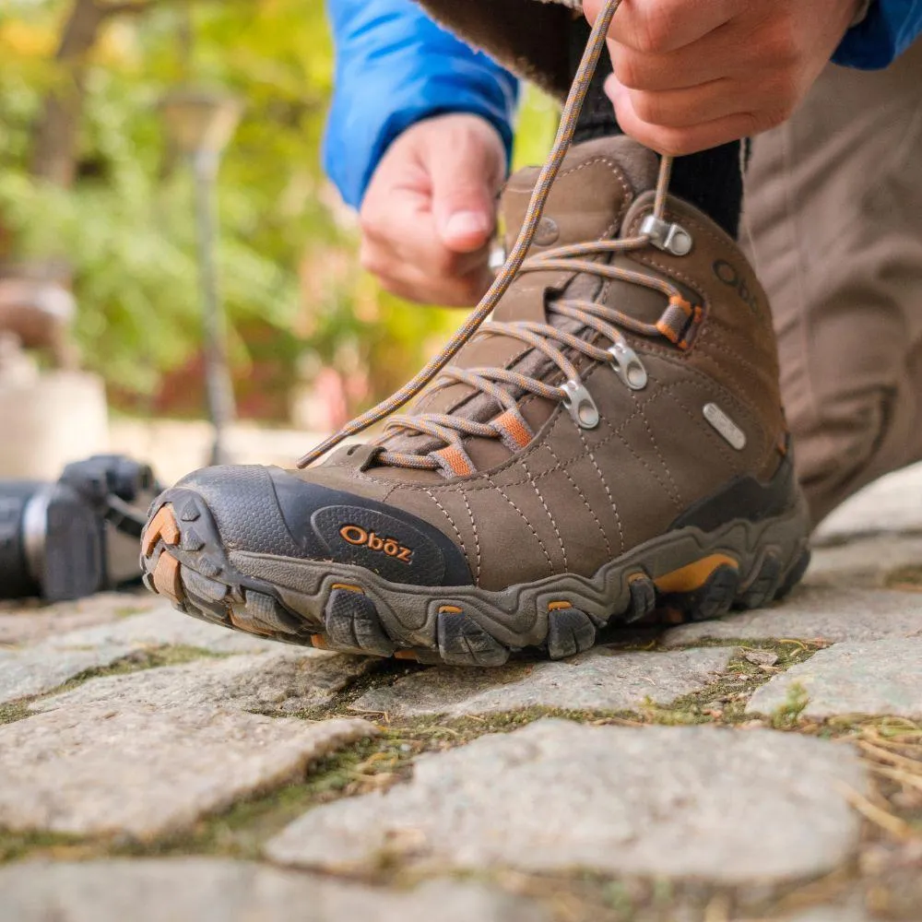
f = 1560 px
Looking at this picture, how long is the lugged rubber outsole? 10.4 inches.
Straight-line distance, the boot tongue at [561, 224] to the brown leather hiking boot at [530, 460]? 4.8 inches.
